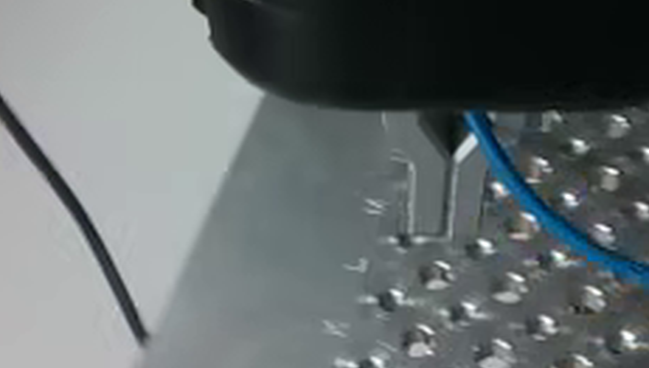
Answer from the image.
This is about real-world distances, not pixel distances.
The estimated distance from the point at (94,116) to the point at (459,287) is 14 centimeters.
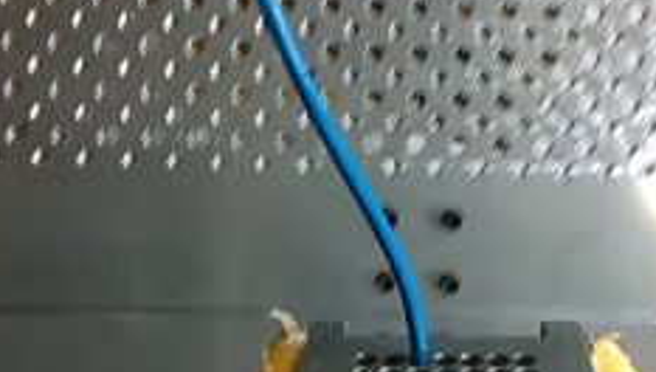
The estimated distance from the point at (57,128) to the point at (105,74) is 3 centimeters.
